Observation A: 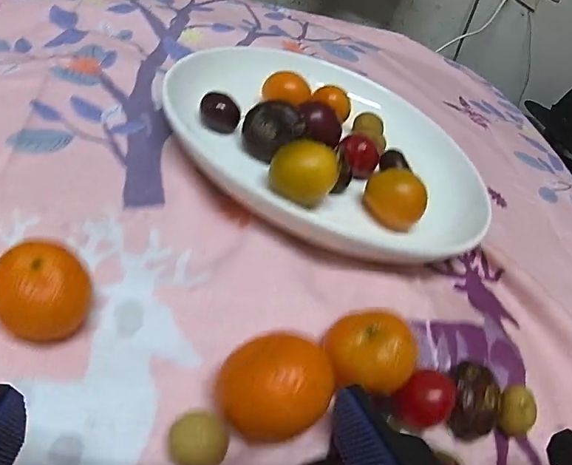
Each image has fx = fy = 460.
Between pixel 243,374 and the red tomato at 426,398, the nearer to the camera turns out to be pixel 243,374.
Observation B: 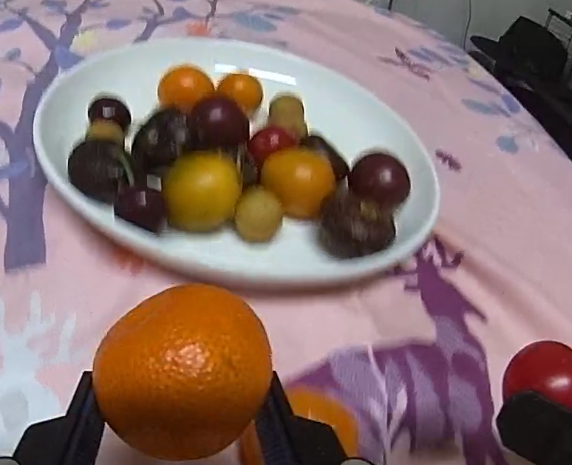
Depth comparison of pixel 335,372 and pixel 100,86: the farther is pixel 100,86.
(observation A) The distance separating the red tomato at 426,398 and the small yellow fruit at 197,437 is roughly 103 mm.
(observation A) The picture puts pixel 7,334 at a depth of 159 mm.
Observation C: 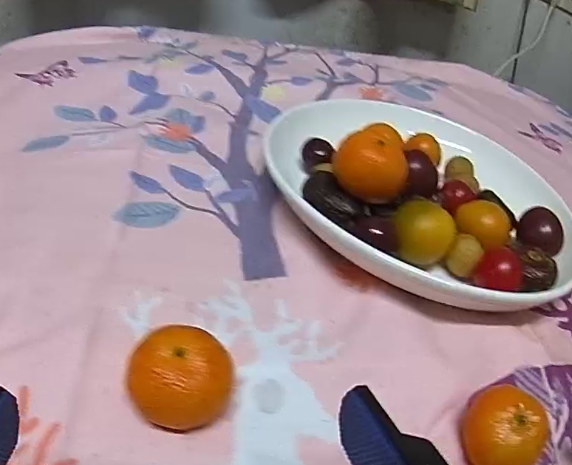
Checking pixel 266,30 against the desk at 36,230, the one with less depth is the desk at 36,230.
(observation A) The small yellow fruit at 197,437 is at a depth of 147 mm.
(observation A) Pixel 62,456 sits 136 mm from the camera.
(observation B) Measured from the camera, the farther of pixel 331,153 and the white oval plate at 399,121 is the white oval plate at 399,121.
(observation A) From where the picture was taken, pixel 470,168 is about 362 mm away.
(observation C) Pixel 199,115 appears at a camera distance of 397 mm.
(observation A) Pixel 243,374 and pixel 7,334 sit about 101 mm from each other.
